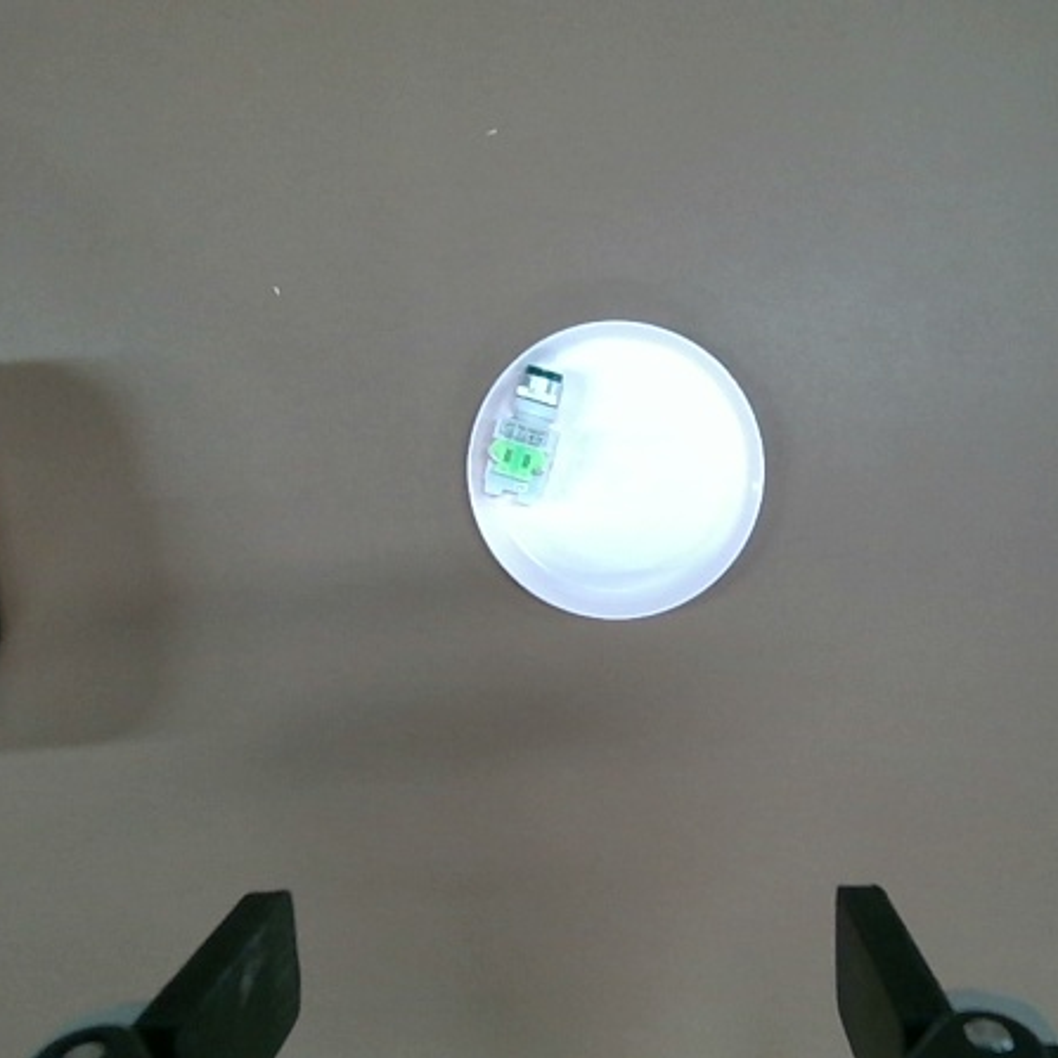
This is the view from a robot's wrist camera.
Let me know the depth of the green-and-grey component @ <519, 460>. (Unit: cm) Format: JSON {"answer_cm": 55.9}
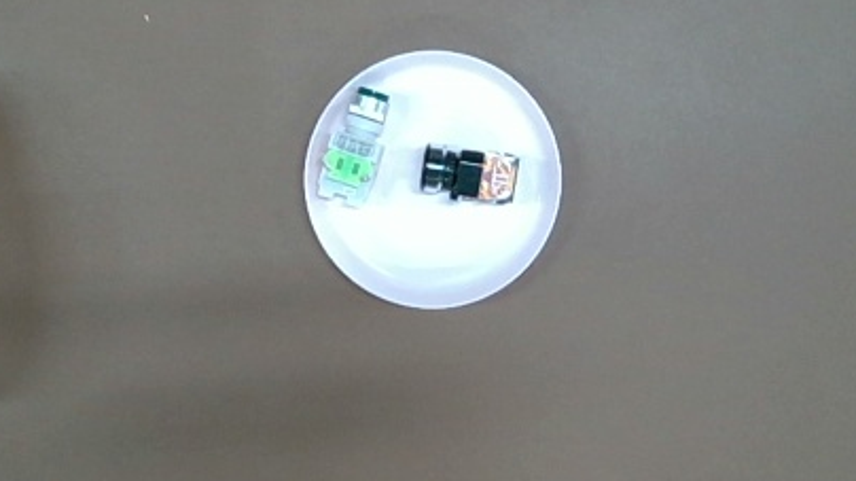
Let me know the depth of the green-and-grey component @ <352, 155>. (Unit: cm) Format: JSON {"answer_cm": 57.9}
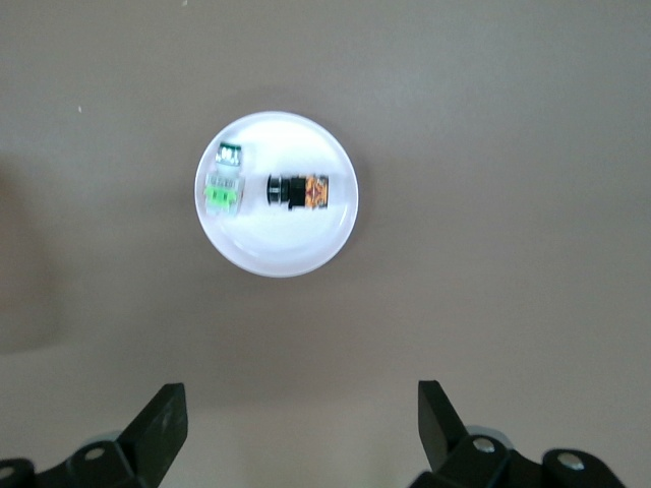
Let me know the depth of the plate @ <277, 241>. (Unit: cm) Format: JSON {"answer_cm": 47.2}
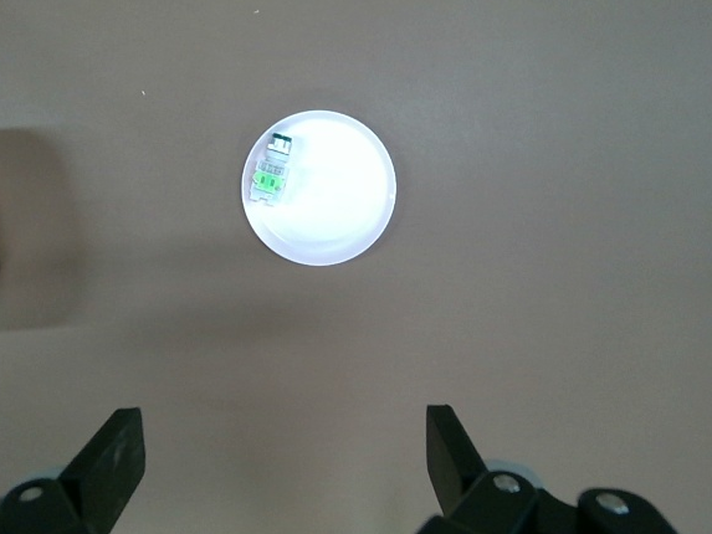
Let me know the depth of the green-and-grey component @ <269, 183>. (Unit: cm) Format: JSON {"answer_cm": 56.4}
